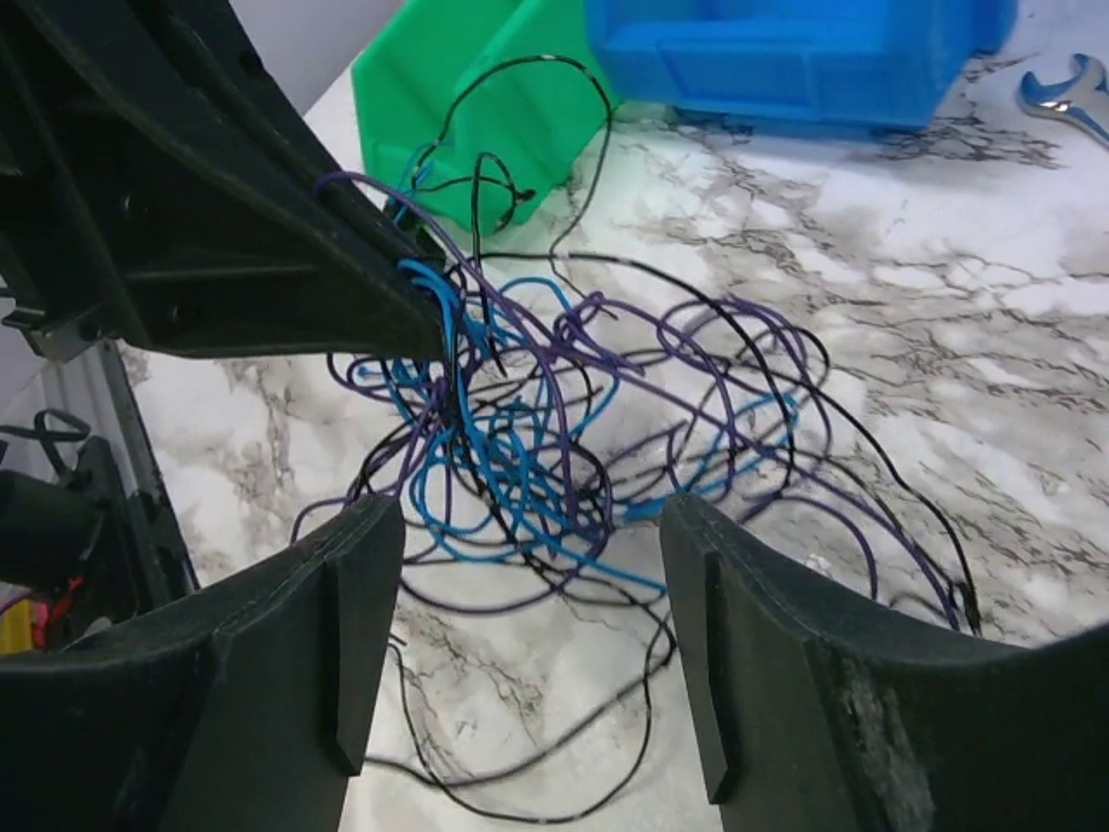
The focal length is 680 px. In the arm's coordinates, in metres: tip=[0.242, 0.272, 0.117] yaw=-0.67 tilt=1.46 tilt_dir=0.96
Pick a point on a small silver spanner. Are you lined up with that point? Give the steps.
Small silver spanner: pixel (1076, 103)
Where the gripper would land, going straight down: (690, 626)
Offset right in the picture ≈ 0.165 m
Offset up in the picture ≈ 0.156 m
Picture right, in the arm's axes = (cos(yaw), sin(yaw)) = (cos(-0.67), sin(-0.67)) = (0.784, -0.621)
Picture up, in the arm's axes = (-sin(yaw), cos(yaw)) = (0.621, 0.784)
Move = offset right × picture right + offset up × picture up = 0.165 × (0.784, -0.621) + 0.156 × (0.621, 0.784) = (0.226, 0.020) m
Goal = tip + move = (0.242, 0.272) + (0.226, 0.020) = (0.468, 0.292) m
Length of the move = √(0.226² + 0.020²) = 0.227 m
Lined up (within 0.02 m)? 0.227 ≥ 0.02, so no
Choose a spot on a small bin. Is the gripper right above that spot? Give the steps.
Small bin: pixel (837, 61)
Where the gripper would land, going straight down: (690, 626)
Offset right in the picture ≈ 0.095 m
Offset up in the picture ≈ 0.168 m
Picture right, in the arm's axes = (cos(yaw), sin(yaw)) = (cos(-0.67), sin(-0.67)) = (0.784, -0.621)
Picture up, in the arm's axes = (-sin(yaw), cos(yaw)) = (0.621, 0.784)
Move = offset right × picture right + offset up × picture up = 0.095 × (0.784, -0.621) + 0.168 × (0.621, 0.784) = (0.179, 0.073) m
Goal = tip + move = (0.242, 0.272) + (0.179, 0.073) = (0.421, 0.345) m
Length of the move = √(0.179² + 0.073²) = 0.193 m
Lined up (within 0.02 m)? 0.193 ≥ 0.02, so no
